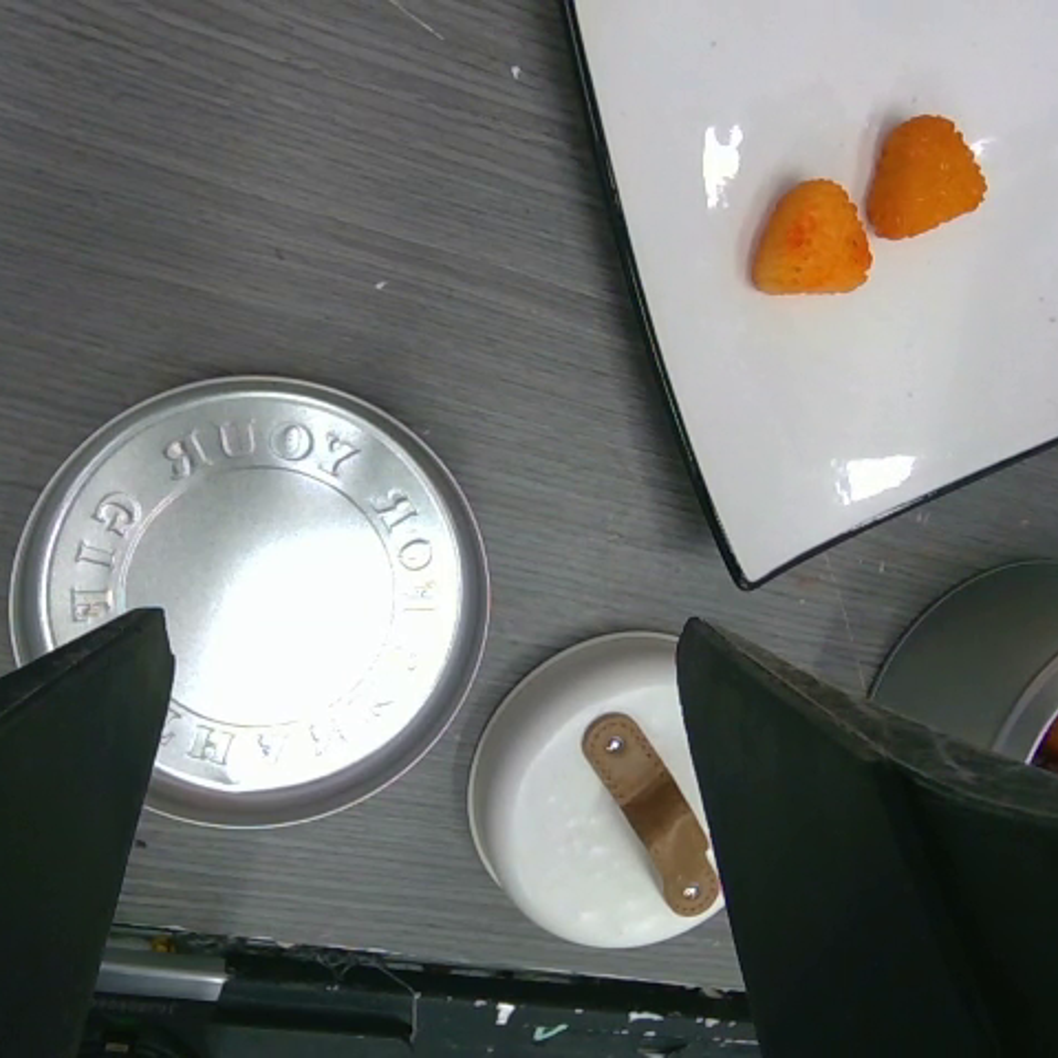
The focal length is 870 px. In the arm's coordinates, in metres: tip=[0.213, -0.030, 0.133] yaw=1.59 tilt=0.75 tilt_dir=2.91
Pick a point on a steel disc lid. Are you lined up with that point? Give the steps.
Steel disc lid: pixel (305, 541)
Where the gripper would land if lowered vertically: (339, 526)
Gap right in the image ≈ -0.010 m
Gap up in the image ≈ -0.004 m
Image right, in the arm's axes = (cos(yaw), sin(yaw)) = (cos(1.59), sin(1.59)) = (-0.019, 1.000)
Image up, in the arm's axes = (-sin(yaw), cos(yaw)) = (-1.000, -0.019)
Move = gap right · image right + gap up · image up = -0.010 · (-0.019, 1.000) + (-0.004) · (-1.000, -0.019) = (0.004, -0.010) m
Target = tip + move = (0.213, -0.030) + (0.004, -0.010) = (0.217, -0.040) m
Length of the move = √(0.004² + (-0.010)²) = 0.011 m
Lined up (within 0.02 m)? 0.011 < 0.02, so yes
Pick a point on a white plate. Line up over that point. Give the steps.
White plate: pixel (827, 413)
Where the gripper would land if lowered vertically: (339, 526)
Gap right in the image ≈ 0.156 m
Gap up in the image ≈ 0.036 m
Image right, in the arm's axes = (cos(yaw), sin(yaw)) = (cos(1.59), sin(1.59)) = (-0.019, 1.000)
Image up, in the arm's axes = (-sin(yaw), cos(yaw)) = (-1.000, -0.019)
Move = gap right · image right + gap up · image up = 0.156 · (-0.019, 1.000) + 0.036 · (-1.000, -0.019) = (-0.039, 0.155) m
Target = tip + move = (0.213, -0.030) + (-0.039, 0.155) = (0.174, 0.125) m
Length of the move = √((-0.039)² + 0.155²) = 0.160 m
Already lined up (within 0.02 m)? 0.160 ≥ 0.02, so no
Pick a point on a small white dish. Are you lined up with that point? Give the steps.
Small white dish: pixel (554, 838)
Where the gripper would land if lowered vertically: (339, 526)
Gap right in the image ≈ 0.065 m
Gap up in the image ≈ -0.099 m
Image right, in the arm's axes = (cos(yaw), sin(yaw)) = (cos(1.59), sin(1.59)) = (-0.019, 1.000)
Image up, in the arm's axes = (-sin(yaw), cos(yaw)) = (-1.000, -0.019)
Move = gap right · image right + gap up · image up = 0.065 · (-0.019, 1.000) + (-0.099) · (-1.000, -0.019) = (0.098, 0.067) m
Target = tip + move = (0.213, -0.030) + (0.098, 0.067) = (0.311, 0.037) m
Length of the move = √(0.098² + 0.067²) = 0.119 m
Lined up (within 0.02 m)? 0.119 ≥ 0.02, so no
